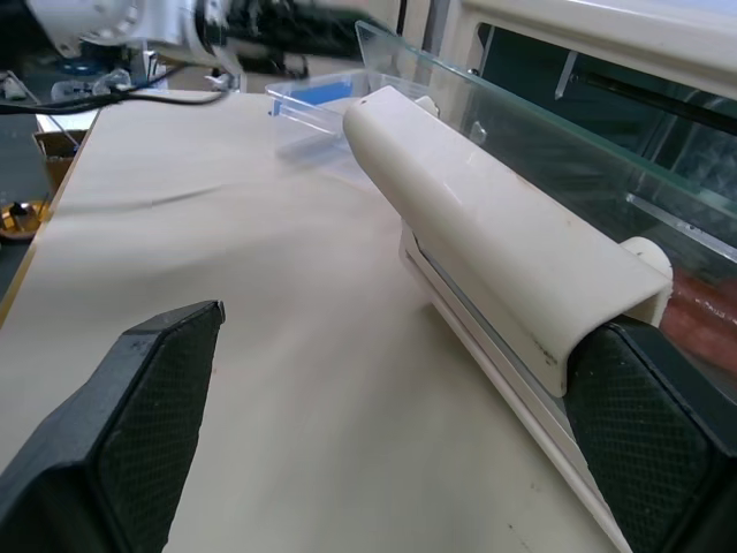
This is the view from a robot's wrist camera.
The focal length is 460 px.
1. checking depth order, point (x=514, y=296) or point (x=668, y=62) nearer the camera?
point (x=514, y=296)
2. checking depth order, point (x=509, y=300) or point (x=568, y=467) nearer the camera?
point (x=509, y=300)
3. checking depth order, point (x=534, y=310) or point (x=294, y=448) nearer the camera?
point (x=534, y=310)
